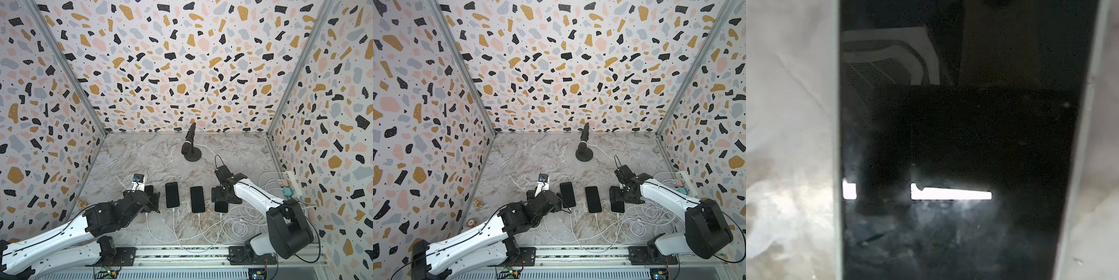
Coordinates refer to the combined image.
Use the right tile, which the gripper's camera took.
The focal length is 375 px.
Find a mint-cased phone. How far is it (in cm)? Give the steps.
Pixel: (967, 145)
Edge pixels: (837, 160), (1076, 184)
Size in pixels = sqrt((1076 - 837)**2 + (184 - 160)**2) = 240 px
True size ~ 7.2 cm
Distance = focal length * true size / size in pixels = 375 * 7.2 / 240 = 11.2 cm
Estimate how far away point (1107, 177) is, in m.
0.123
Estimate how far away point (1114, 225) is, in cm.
12.8
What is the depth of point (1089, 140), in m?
0.120
